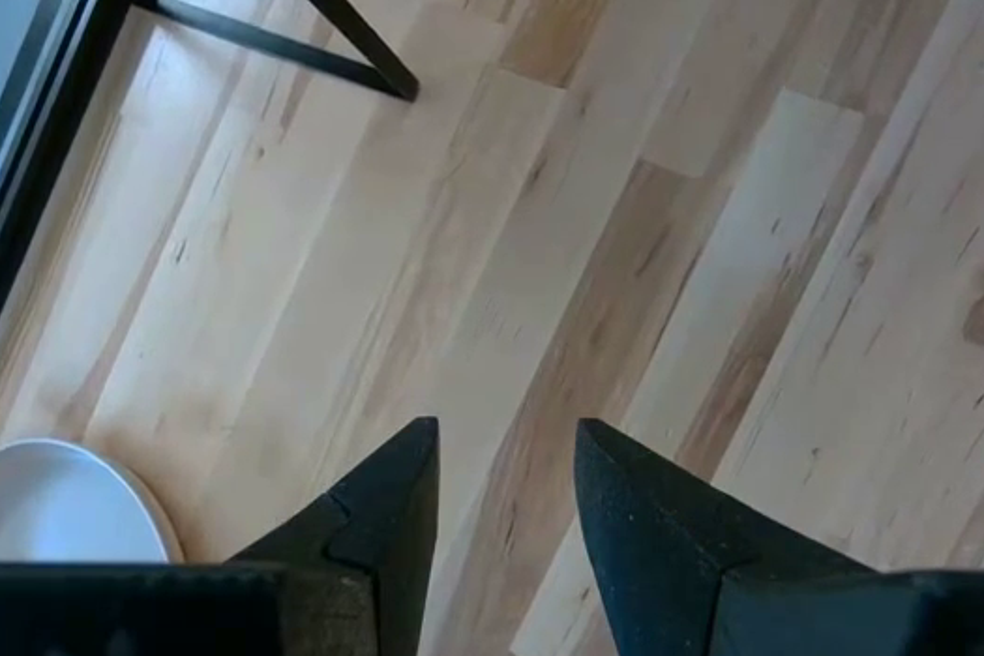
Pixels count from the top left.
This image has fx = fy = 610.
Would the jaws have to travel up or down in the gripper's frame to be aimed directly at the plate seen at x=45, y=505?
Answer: Down.
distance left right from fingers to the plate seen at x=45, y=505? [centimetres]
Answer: Left by 25.6 centimetres.
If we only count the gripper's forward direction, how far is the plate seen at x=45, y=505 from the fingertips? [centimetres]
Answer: ~20.5 centimetres.
